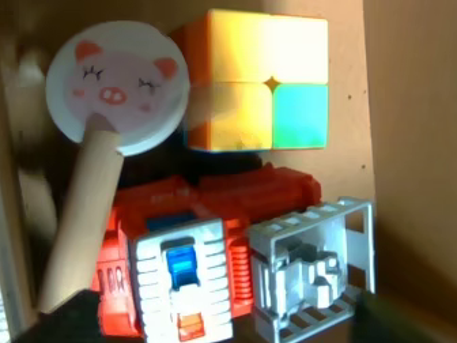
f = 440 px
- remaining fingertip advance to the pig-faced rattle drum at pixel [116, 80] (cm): 6.8
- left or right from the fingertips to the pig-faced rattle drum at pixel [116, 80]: left
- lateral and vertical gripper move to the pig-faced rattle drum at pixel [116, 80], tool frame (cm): left: 3.2 and up: 3.2
